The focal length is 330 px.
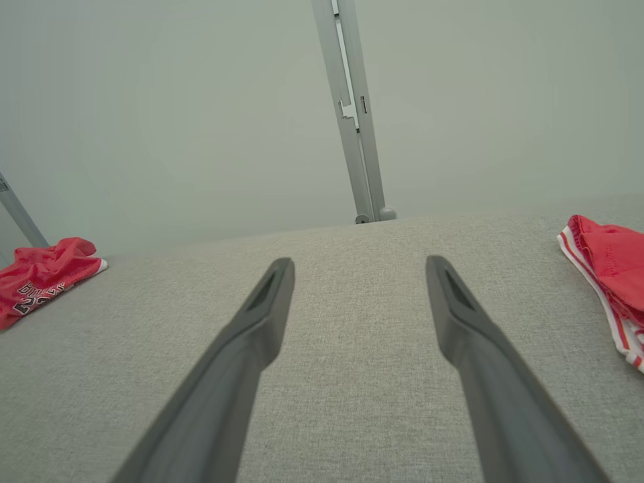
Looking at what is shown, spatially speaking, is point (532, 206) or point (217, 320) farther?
point (532, 206)

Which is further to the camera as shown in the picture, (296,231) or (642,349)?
(296,231)

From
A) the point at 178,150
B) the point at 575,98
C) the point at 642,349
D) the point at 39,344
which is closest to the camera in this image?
the point at 642,349

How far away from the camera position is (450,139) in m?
0.688

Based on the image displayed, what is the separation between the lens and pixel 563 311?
0.803 feet

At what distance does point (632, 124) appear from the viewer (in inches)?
23.30

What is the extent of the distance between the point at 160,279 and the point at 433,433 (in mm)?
389

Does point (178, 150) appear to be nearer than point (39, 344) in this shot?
No

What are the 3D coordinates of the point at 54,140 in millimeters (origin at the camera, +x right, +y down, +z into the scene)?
(-683, -258, 874)

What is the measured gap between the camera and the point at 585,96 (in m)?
0.591

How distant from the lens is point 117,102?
793mm

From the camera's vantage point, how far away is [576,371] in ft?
0.665

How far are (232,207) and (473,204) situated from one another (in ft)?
1.949

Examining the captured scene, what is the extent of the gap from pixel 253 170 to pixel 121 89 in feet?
1.126

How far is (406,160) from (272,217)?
1.192 ft

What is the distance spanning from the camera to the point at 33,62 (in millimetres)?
782

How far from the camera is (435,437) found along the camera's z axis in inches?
7.61

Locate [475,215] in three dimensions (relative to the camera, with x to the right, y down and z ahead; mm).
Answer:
(202, -34, 420)

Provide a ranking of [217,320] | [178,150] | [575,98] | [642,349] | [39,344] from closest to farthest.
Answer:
[642,349], [217,320], [39,344], [575,98], [178,150]

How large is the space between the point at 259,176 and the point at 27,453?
0.643 metres

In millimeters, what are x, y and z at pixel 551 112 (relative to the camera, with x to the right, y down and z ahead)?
(456, -258, 617)

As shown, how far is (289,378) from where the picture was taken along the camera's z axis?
25.6cm

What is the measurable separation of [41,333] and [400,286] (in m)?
0.427
